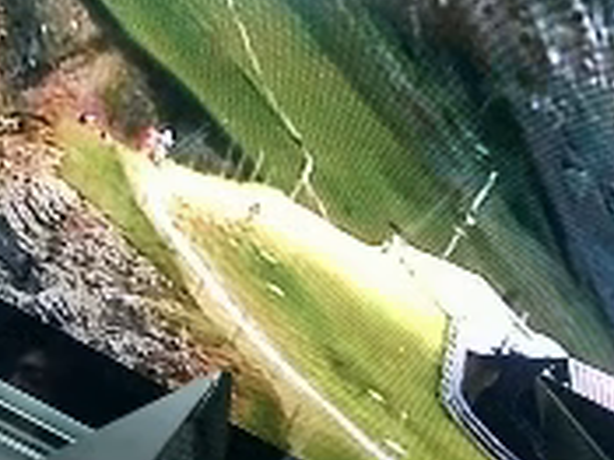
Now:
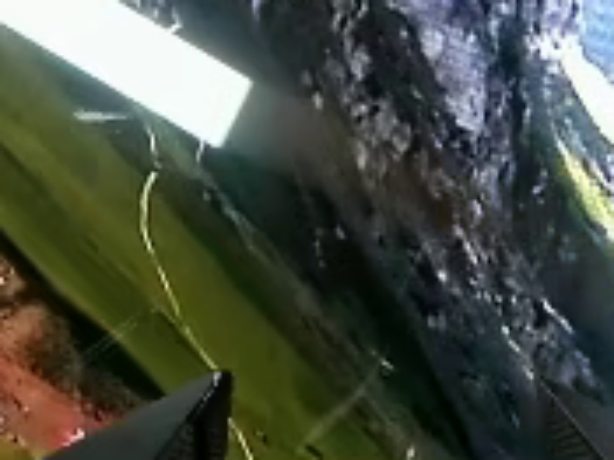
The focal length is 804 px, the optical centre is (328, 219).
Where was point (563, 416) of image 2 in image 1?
on the gripper
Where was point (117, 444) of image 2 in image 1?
on the gripper
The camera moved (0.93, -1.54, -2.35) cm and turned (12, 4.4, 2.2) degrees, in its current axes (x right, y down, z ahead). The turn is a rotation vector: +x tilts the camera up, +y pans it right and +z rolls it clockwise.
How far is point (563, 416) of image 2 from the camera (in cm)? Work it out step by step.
In image 1: it moves with the camera, so can't triangulate
Depth by eye ~ 17.2 cm
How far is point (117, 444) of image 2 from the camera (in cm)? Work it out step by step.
In image 1: it moves with the camera, so can't triangulate
Depth by eye ~ 14.5 cm
